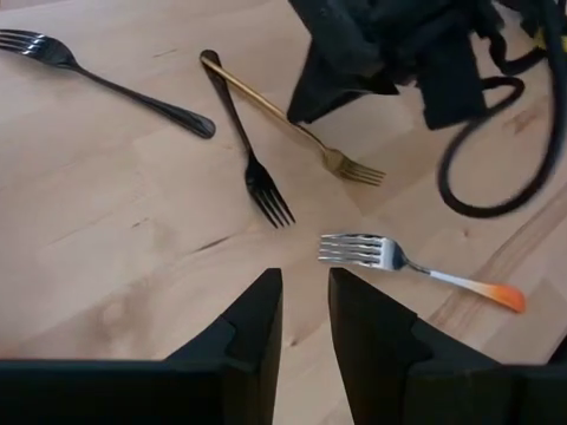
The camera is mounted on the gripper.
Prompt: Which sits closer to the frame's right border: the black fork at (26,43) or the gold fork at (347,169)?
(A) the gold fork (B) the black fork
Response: (A) the gold fork

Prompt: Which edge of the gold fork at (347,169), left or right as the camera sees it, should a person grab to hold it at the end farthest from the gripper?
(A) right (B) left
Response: (A) right

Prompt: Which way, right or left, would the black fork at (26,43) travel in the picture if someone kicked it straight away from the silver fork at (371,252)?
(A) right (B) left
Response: (B) left

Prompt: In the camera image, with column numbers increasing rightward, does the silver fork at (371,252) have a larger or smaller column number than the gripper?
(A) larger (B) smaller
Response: (A) larger

